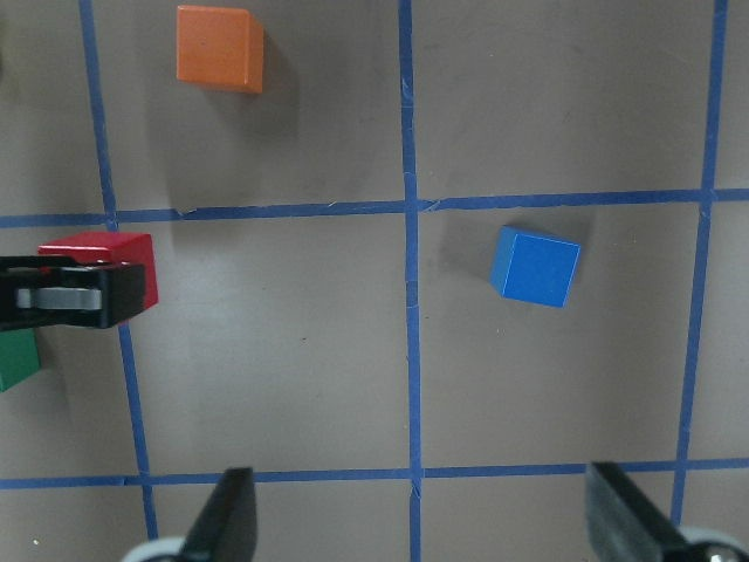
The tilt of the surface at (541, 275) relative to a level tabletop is 2 deg.
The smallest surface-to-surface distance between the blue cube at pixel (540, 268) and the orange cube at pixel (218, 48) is 8 inches.
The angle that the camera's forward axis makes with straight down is 12 deg.
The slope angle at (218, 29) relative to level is 3 deg.
